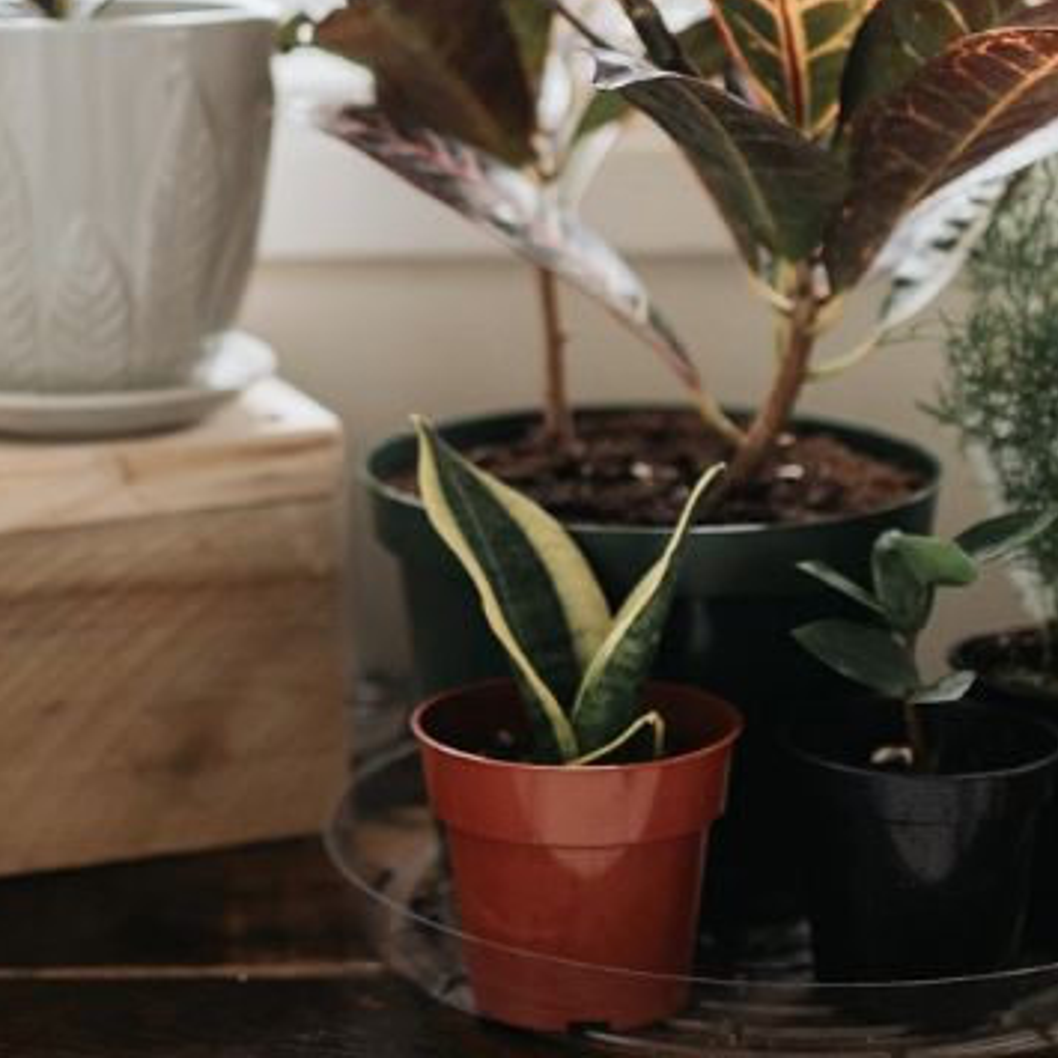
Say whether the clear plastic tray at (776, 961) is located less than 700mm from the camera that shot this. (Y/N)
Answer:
N
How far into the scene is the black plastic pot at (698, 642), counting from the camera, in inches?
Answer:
59in
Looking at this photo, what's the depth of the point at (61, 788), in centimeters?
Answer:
157cm
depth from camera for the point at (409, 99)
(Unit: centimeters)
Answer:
154cm
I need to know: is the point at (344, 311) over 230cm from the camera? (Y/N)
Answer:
N
